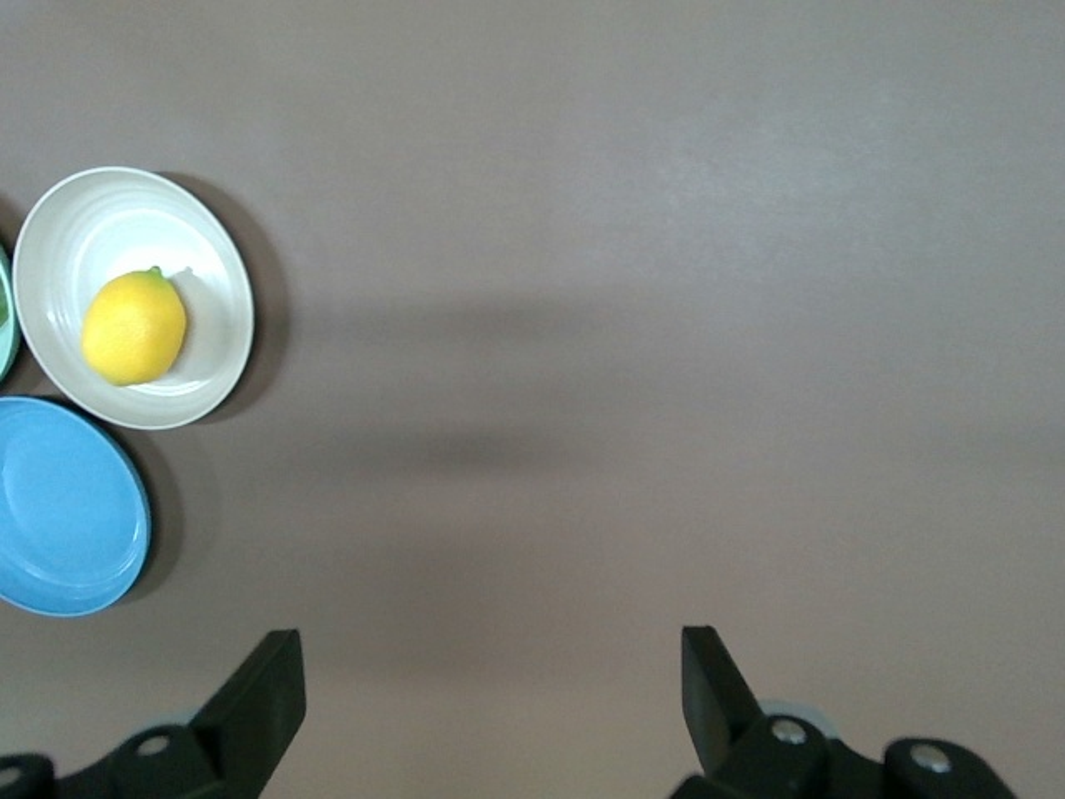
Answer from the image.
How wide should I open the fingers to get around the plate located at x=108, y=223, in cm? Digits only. 19.6
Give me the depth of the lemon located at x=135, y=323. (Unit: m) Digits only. 0.451
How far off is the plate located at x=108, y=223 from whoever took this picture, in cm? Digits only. 48.7
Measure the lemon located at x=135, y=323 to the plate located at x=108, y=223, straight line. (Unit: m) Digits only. 0.099
